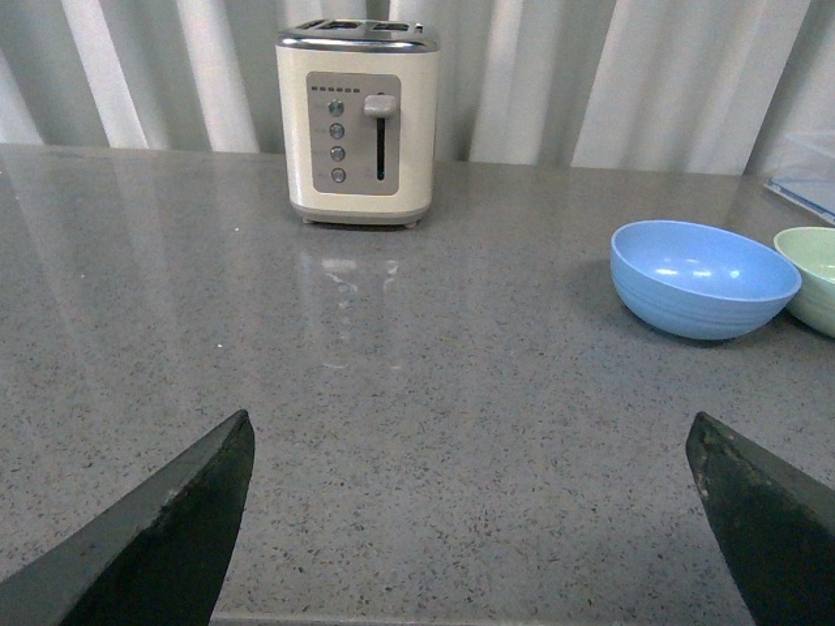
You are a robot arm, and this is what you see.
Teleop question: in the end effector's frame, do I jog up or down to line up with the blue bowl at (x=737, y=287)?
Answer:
Shift down.
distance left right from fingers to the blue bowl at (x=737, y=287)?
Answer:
Should be 0.252 m to the right.
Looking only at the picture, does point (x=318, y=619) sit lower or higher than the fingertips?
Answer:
Point (x=318, y=619) is lower in the picture.
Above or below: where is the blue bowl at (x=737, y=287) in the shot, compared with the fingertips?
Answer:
In the shot, the blue bowl at (x=737, y=287) is above the fingertips.
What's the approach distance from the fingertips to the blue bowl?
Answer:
Something like 0.298 m.
